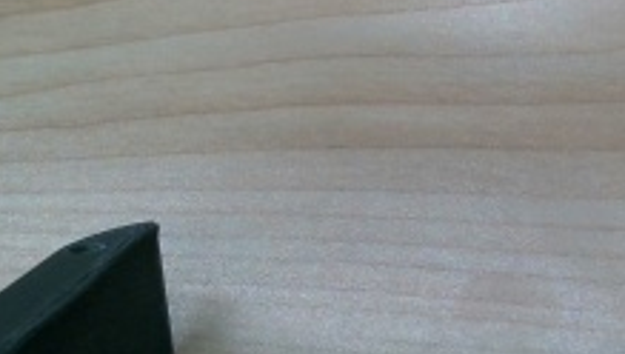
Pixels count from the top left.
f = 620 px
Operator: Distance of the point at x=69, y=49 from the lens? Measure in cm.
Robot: 14.9
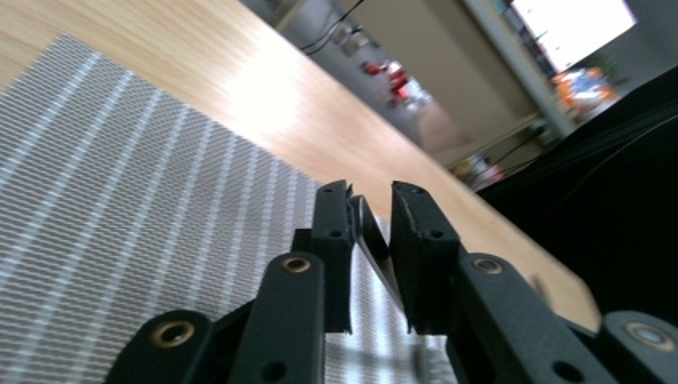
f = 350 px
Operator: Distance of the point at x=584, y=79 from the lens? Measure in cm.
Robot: 187.6
